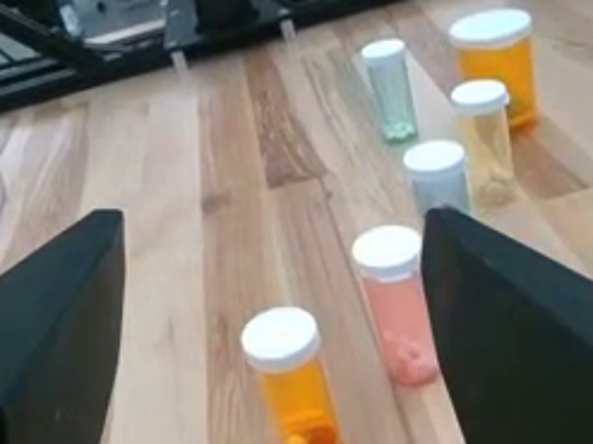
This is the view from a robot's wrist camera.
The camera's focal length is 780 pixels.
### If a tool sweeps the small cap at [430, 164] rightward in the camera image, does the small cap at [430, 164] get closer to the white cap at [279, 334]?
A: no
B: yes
A

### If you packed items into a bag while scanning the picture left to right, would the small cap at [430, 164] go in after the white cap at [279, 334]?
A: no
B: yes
B

